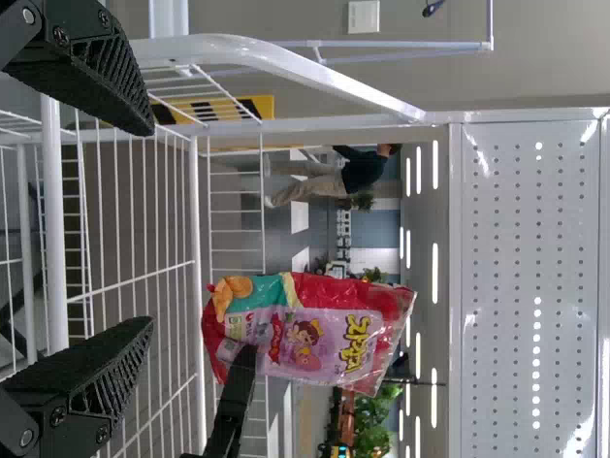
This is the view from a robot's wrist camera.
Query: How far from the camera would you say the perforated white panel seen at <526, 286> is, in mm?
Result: 476 millimetres
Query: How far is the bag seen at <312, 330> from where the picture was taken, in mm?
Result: 391 millimetres
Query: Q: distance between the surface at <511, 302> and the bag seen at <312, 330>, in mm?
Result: 268 millimetres
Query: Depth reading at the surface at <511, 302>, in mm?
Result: 480 millimetres
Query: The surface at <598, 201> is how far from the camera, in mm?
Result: 461 millimetres
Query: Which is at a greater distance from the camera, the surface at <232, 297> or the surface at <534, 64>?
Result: The surface at <534, 64>
